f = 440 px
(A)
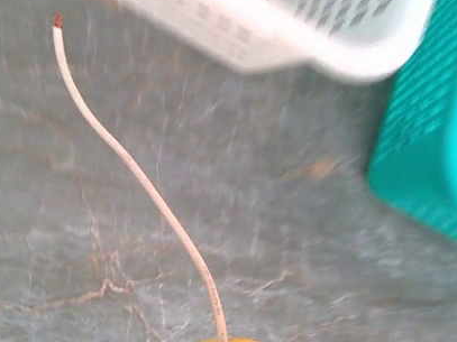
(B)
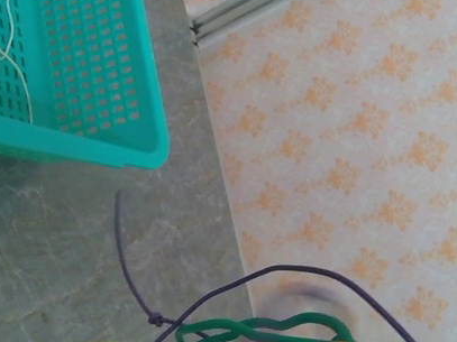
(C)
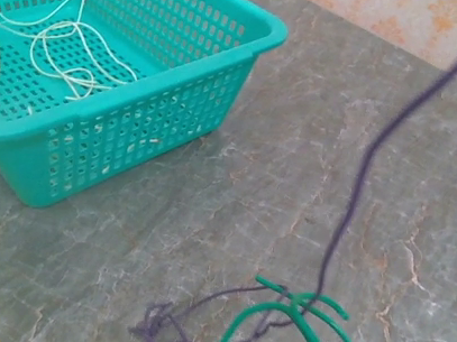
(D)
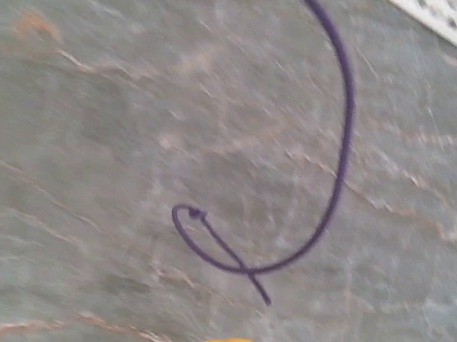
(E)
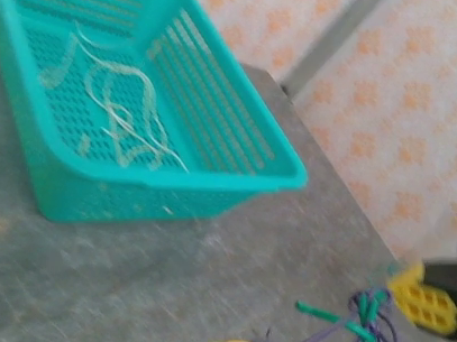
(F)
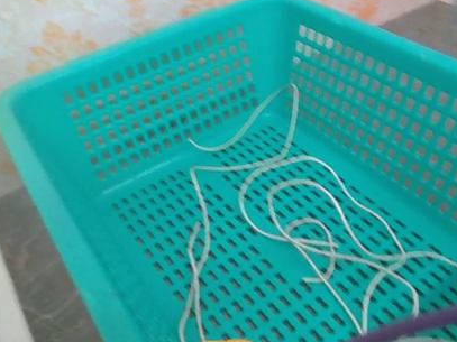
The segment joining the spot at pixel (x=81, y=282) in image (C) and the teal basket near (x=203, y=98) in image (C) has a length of 166 millimeters.
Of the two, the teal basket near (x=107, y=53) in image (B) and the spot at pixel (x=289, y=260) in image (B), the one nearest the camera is the teal basket near (x=107, y=53) in image (B).
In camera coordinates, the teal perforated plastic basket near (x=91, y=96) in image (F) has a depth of 339 millimeters.
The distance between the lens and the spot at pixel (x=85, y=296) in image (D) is 175 millimeters.
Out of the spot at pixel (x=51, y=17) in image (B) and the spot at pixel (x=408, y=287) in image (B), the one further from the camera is the spot at pixel (x=408, y=287) in image (B).
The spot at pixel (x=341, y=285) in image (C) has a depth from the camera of 314 millimeters.
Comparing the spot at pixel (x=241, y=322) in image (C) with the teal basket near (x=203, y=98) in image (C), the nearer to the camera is the spot at pixel (x=241, y=322) in image (C).
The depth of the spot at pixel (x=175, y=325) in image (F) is 266 millimeters.
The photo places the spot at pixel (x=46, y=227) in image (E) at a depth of 346 millimeters.
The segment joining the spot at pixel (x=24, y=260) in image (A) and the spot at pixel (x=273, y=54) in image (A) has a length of 160 millimeters.
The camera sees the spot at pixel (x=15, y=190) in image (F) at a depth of 386 millimeters.
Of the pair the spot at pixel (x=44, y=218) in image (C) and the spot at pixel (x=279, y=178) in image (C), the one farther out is the spot at pixel (x=279, y=178) in image (C).
